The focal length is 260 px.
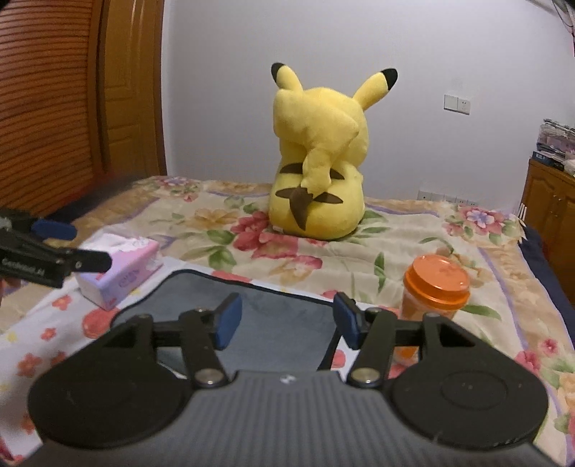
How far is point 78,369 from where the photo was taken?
46 mm

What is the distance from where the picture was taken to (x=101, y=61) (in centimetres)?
62.2

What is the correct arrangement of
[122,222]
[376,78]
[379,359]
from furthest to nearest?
1. [122,222]
2. [376,78]
3. [379,359]

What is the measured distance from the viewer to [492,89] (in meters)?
1.040

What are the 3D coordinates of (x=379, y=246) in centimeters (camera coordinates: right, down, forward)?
(21.3, 2.7, 59.8)

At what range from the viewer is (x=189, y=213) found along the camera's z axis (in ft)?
2.476

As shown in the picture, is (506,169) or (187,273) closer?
(187,273)

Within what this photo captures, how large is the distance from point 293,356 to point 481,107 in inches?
65.21

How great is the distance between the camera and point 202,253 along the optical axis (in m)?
0.566

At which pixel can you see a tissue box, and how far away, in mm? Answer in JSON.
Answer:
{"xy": [122, 266], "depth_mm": 375}

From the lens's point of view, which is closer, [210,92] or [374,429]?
[374,429]

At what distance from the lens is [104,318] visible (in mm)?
334

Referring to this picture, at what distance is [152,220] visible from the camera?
2.258ft

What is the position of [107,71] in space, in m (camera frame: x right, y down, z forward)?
(-1.081, -0.977, 1.088)

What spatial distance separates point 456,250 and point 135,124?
73.70 inches

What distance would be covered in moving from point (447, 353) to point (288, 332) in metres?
0.298

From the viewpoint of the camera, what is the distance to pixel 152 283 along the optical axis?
42.9 cm

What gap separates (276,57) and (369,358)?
1691 millimetres
